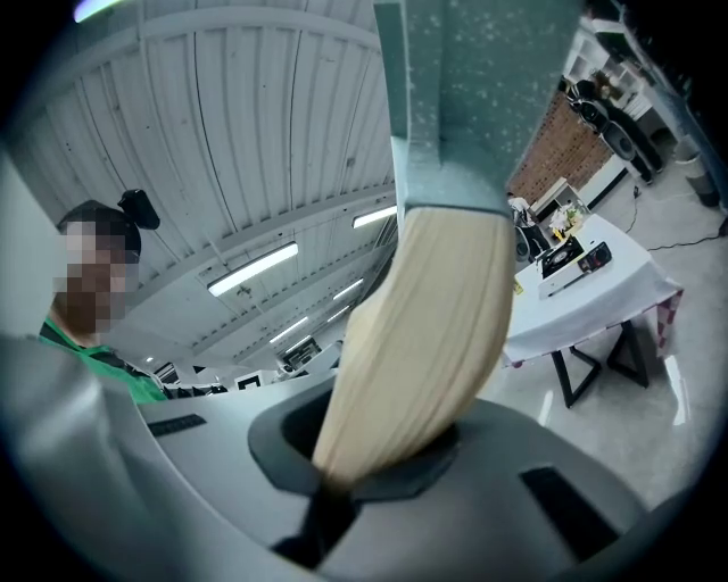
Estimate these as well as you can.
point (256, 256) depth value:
2.26 m
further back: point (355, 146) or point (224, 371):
point (224, 371)
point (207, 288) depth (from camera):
1.58 m
